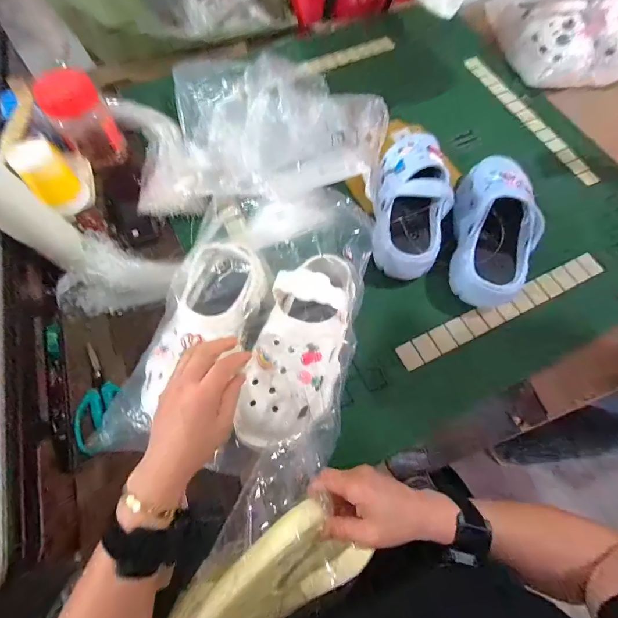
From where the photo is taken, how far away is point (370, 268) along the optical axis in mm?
559

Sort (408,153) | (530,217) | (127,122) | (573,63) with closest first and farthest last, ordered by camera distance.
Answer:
(530,217) < (408,153) < (127,122) < (573,63)

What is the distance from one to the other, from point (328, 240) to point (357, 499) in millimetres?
300

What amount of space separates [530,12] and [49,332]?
3.706 feet

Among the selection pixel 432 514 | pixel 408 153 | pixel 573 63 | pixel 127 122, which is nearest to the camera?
pixel 432 514

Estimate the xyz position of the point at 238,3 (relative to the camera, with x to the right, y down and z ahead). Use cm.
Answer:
(-17.0, -73.5, 76.8)

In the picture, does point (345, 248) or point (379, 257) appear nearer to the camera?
point (345, 248)

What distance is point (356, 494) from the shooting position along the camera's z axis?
1.149 ft

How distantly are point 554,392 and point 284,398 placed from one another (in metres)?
0.519

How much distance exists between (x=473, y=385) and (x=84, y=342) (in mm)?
606

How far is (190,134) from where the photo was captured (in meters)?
0.588

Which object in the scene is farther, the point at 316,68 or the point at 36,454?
the point at 316,68

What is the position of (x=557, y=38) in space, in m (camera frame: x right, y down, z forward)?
(0.536, -0.585, 0.704)

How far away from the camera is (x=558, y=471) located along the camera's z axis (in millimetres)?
1037

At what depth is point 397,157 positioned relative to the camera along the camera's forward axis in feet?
1.768

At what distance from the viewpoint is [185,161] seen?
0.578m

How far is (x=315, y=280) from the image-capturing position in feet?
1.290

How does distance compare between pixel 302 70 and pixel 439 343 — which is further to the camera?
pixel 302 70

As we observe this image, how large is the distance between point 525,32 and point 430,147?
1.601ft

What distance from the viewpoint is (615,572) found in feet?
0.988

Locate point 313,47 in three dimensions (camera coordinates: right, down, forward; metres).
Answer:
(0.010, -0.658, 0.807)

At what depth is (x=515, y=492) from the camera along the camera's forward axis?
1.075 meters

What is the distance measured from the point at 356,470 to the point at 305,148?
1.803ft
